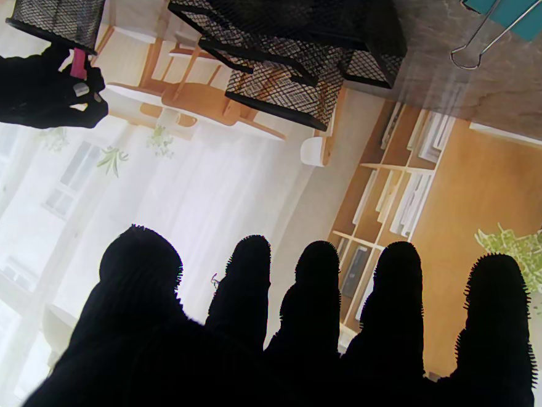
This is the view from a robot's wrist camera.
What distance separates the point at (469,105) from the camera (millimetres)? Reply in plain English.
By my estimate, the point at (469,105) is 397 millimetres from the camera.
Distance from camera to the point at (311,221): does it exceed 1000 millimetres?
no
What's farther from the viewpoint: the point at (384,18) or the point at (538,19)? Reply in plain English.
Comparing the point at (384,18) with the point at (538,19), the object at greater depth is the point at (384,18).
